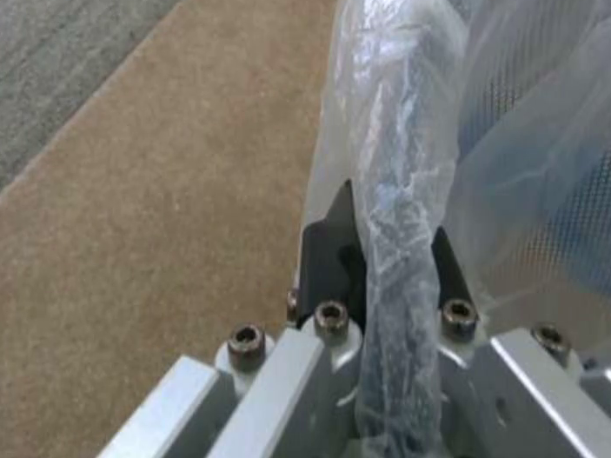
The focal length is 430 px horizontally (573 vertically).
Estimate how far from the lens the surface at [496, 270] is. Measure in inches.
8.7 in
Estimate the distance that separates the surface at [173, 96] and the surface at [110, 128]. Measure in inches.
2.8 in
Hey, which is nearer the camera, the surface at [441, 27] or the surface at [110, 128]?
the surface at [441, 27]
